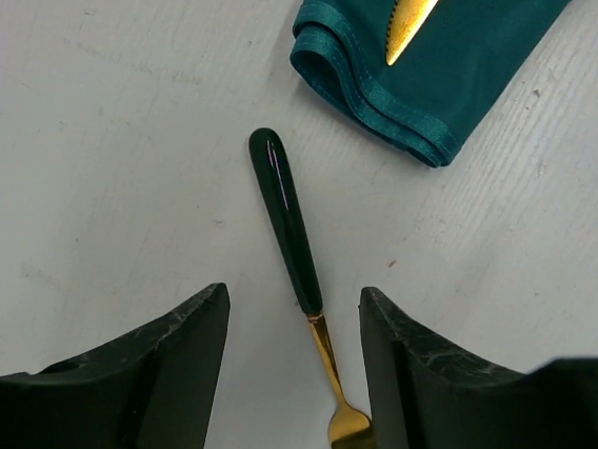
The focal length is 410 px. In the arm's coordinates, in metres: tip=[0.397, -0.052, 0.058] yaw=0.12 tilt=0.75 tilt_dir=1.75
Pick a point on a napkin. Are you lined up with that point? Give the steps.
Napkin: pixel (425, 102)
Where the gripper would land if it went straight down: (300, 277)
Offset right in the picture ≈ 0.051 m
Offset up in the picture ≈ 0.071 m
Picture right, in the arm's axes = (cos(yaw), sin(yaw)) = (cos(0.12), sin(0.12)) = (0.993, 0.120)
Picture up, in the arm's axes = (-sin(yaw), cos(yaw)) = (-0.120, 0.993)
Move = offset right × picture right + offset up × picture up = 0.051 × (0.993, 0.120) + 0.071 × (-0.120, 0.993) = (0.042, 0.077) m
Goal = tip + move = (0.397, -0.052) + (0.042, 0.077) = (0.439, 0.025) m
Length of the move = √(0.042² + 0.077²) = 0.088 m
Lined up (within 0.02 m)? 0.088 ≥ 0.02, so no
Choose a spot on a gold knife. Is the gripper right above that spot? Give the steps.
Gold knife: pixel (416, 14)
Where the gripper would land if it went straight down: (300, 277)
Offset right in the picture ≈ 0.047 m
Offset up in the picture ≈ 0.108 m
Picture right, in the arm's axes = (cos(yaw), sin(yaw)) = (cos(0.12), sin(0.12)) = (0.993, 0.120)
Picture up, in the arm's axes = (-sin(yaw), cos(yaw)) = (-0.120, 0.993)
Move = offset right × picture right + offset up × picture up = 0.047 × (0.993, 0.120) + 0.108 × (-0.120, 0.993) = (0.034, 0.113) m
Goal = tip + move = (0.397, -0.052) + (0.034, 0.113) = (0.431, 0.061) m
Length of the move = √(0.034² + 0.113²) = 0.118 m
Lined up (within 0.02 m)? 0.118 ≥ 0.02, so no
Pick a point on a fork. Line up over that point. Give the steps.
Fork: pixel (351, 427)
Where the gripper would land if it went straight down: (300, 277)
Offset right in the picture ≈ 0.024 m
Offset up in the picture ≈ -0.075 m
Picture right, in the arm's axes = (cos(yaw), sin(yaw)) = (cos(0.12), sin(0.12)) = (0.993, 0.120)
Picture up, in the arm's axes = (-sin(yaw), cos(yaw)) = (-0.120, 0.993)
Move = offset right × picture right + offset up × picture up = 0.024 × (0.993, 0.120) + (-0.075) × (-0.120, 0.993) = (0.033, -0.072) m
Goal = tip + move = (0.397, -0.052) + (0.033, -0.072) = (0.430, -0.124) m
Length of the move = √(0.033² + (-0.072)²) = 0.079 m
Already lined up (within 0.02 m)? 0.079 ≥ 0.02, so no
